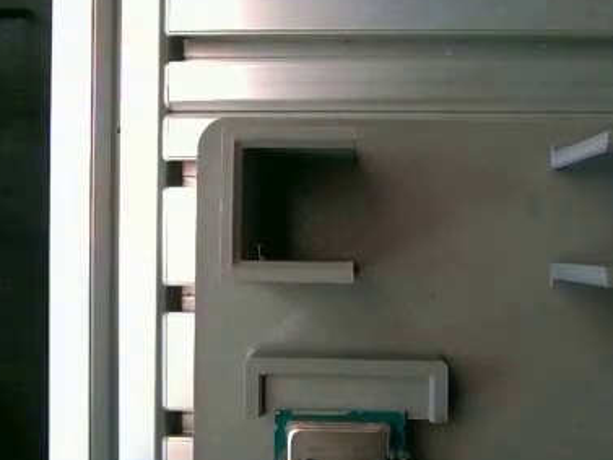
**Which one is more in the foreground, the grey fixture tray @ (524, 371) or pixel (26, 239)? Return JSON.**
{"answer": "grey fixture tray @ (524, 371)"}

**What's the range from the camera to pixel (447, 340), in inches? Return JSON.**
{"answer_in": 7.7}

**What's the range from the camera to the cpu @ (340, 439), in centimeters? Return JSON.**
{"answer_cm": 18.1}

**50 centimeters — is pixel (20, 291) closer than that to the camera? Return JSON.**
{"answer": false}

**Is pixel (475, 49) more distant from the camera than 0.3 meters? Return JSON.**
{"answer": false}

